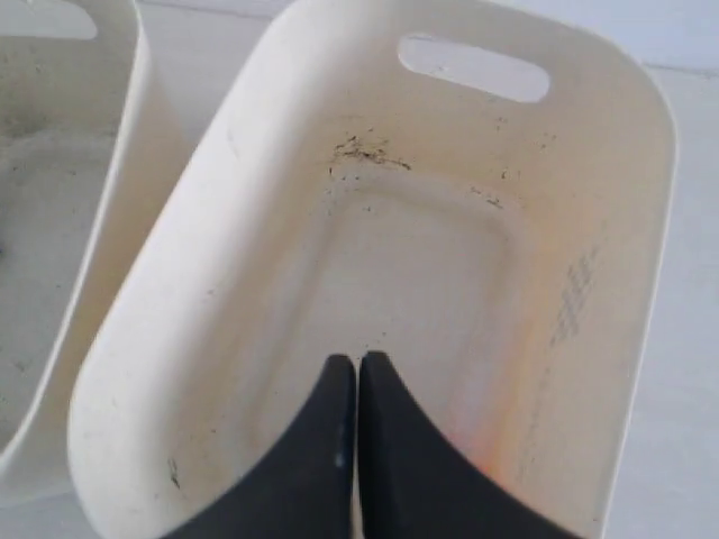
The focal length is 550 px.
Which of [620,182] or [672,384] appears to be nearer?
[620,182]

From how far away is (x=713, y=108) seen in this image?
403 mm

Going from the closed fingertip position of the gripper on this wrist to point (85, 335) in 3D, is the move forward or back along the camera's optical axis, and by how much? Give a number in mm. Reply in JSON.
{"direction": "forward", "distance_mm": 93}

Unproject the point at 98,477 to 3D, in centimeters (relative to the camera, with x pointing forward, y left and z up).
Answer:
(18.8, 8.7, -7.8)

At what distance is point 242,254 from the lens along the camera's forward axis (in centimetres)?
28.8

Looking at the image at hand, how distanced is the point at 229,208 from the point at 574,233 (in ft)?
0.59

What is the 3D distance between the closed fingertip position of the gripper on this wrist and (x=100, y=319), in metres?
0.14

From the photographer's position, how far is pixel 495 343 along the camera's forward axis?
0.33 m

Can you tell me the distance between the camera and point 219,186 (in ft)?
0.76

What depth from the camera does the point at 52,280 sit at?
0.35 m

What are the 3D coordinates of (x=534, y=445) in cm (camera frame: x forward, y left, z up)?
(29.4, -9.3, -10.4)

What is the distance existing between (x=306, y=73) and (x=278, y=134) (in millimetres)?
36

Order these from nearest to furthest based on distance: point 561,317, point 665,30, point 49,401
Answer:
point 49,401 → point 561,317 → point 665,30

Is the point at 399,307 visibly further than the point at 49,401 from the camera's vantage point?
Yes

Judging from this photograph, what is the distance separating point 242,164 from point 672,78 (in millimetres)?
334

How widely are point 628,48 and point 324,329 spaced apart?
0.29 meters

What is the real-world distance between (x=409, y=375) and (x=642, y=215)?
156mm

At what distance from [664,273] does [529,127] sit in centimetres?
14.6

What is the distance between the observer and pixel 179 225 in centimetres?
21.3

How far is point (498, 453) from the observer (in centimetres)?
30.8

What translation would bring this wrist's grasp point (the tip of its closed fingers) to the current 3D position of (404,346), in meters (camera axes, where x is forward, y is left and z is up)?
(0.211, -0.029, -0.028)

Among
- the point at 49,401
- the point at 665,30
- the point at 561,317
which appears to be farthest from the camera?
the point at 665,30

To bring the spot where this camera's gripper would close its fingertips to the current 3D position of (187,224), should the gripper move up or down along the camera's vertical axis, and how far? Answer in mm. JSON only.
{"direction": "up", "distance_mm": 41}

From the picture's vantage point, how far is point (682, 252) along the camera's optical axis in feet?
1.19

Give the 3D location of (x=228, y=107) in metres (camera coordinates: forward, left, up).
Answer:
(0.229, 0.053, 0.058)

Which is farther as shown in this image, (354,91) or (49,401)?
(354,91)

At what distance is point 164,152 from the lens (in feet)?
0.90
